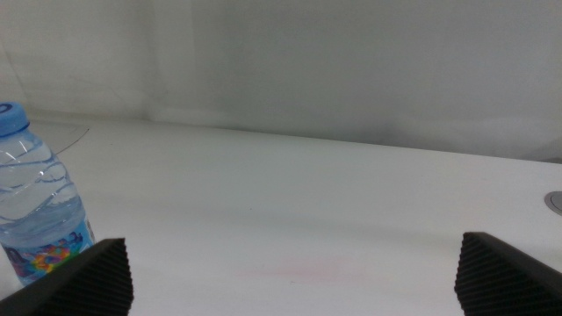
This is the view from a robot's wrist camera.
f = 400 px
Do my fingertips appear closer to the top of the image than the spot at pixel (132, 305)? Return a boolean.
True

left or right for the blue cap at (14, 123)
left

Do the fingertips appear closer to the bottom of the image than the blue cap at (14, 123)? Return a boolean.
True

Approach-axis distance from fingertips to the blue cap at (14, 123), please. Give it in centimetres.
15.2

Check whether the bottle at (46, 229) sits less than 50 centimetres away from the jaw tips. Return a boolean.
True

